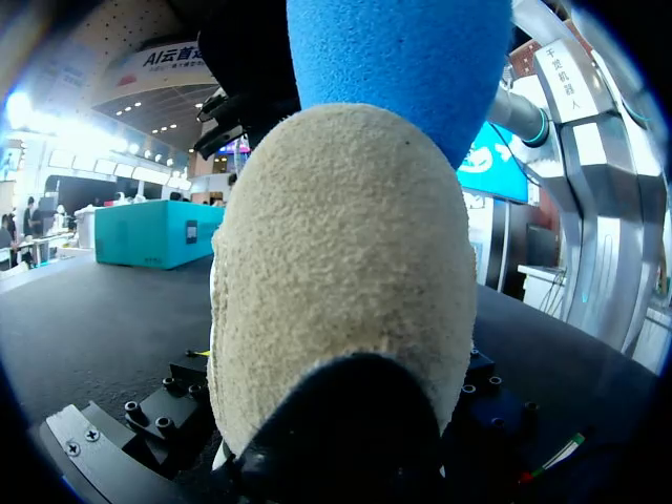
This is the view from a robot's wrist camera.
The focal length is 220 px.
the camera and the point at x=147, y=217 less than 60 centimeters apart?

Yes

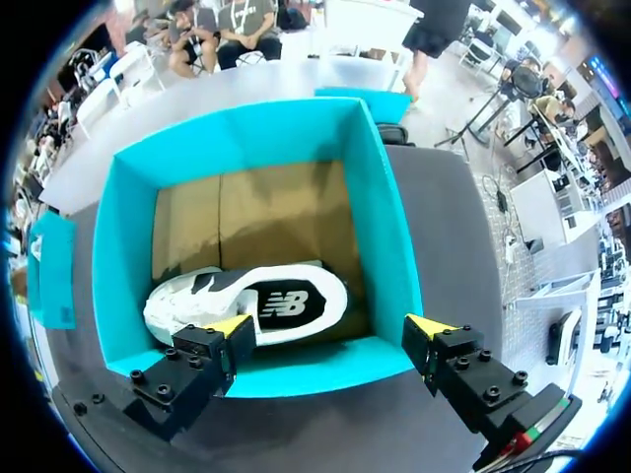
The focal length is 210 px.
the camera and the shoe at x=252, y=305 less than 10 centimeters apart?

No

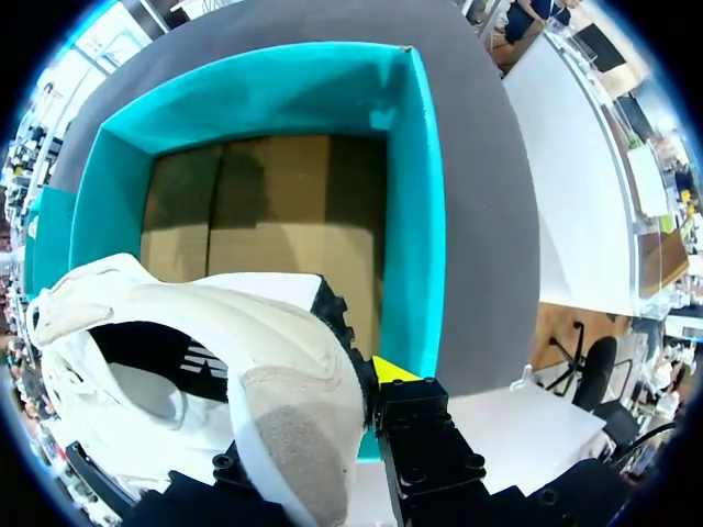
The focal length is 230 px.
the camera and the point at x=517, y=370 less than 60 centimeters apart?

Yes

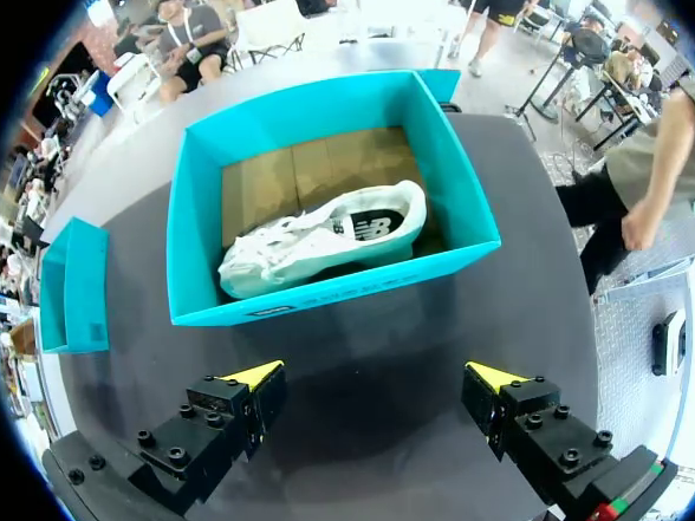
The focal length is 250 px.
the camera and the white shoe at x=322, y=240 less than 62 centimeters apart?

Yes

